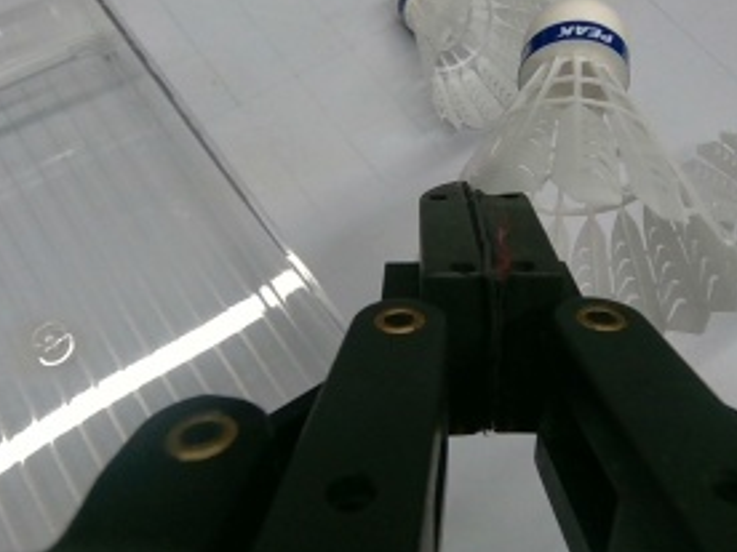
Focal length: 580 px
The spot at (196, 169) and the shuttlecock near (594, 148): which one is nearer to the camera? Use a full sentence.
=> Of the spot at (196, 169) and the shuttlecock near (594, 148), the lower depth value goes to the shuttlecock near (594, 148).
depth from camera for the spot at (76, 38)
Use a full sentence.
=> The estimated depth of the spot at (76, 38) from the camera is 0.280 m.
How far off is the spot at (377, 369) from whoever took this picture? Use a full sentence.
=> The range from the camera to the spot at (377, 369) is 0.070 m.
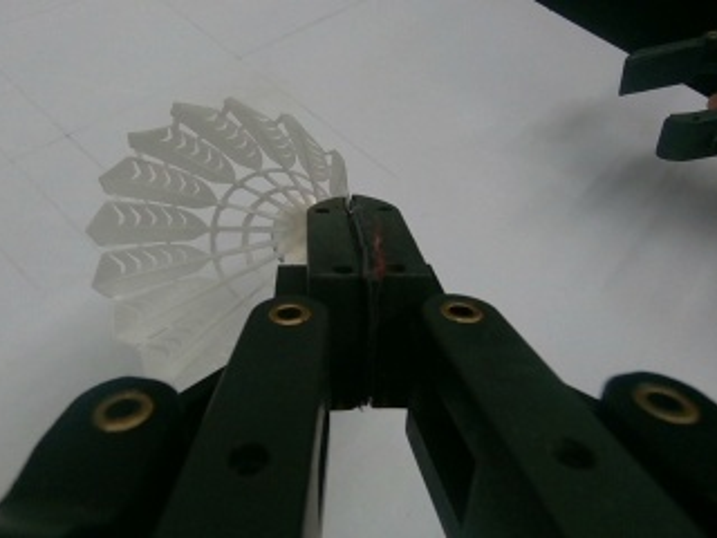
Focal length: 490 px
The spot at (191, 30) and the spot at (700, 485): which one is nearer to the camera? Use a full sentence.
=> Of the spot at (191, 30) and the spot at (700, 485), the lower depth value goes to the spot at (700, 485).
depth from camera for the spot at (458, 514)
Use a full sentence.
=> The estimated depth of the spot at (458, 514) from the camera is 0.072 m.
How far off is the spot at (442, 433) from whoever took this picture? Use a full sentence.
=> The range from the camera to the spot at (442, 433) is 0.078 m.
